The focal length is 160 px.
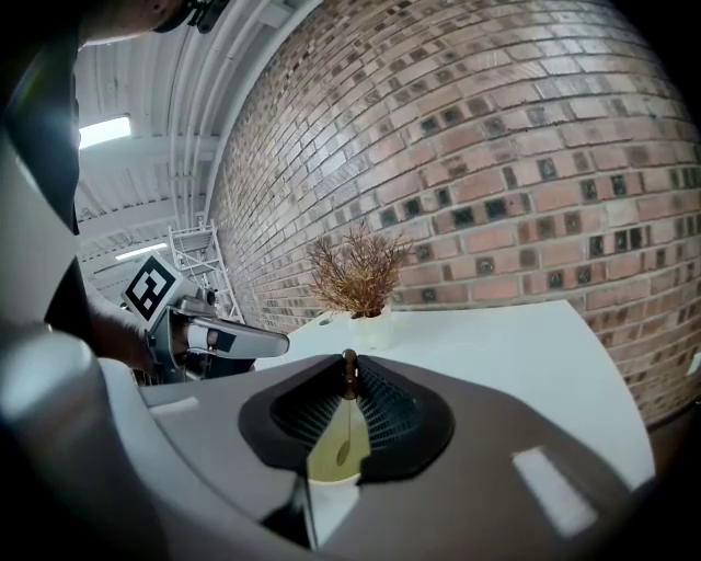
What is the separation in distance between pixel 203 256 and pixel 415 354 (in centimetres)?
325.6

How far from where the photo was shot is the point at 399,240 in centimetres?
44.5

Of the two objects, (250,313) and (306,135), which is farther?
(250,313)

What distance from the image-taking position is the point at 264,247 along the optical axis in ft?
3.212

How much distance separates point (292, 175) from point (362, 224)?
421 mm

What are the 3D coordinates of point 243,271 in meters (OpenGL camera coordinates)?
(-1.031, 0.047, -1.420)

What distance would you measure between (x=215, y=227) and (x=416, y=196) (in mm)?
2583

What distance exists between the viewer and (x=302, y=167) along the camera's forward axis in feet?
1.927

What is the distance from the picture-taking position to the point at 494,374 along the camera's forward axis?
0.577 ft

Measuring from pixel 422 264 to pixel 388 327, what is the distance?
197 mm

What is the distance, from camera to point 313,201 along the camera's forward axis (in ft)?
1.978

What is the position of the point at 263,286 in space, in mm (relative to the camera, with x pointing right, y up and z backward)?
(-670, -79, -1170)

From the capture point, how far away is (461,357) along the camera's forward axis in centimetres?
23.7

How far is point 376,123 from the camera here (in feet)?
1.211

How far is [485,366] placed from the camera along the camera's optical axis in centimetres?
19.7

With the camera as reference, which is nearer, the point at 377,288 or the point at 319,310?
the point at 377,288

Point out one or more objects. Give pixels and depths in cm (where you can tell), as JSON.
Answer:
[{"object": "spoon", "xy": [348, 370], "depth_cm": 10.4}, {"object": "cup", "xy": [323, 466]}]

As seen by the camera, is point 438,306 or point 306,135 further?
point 306,135
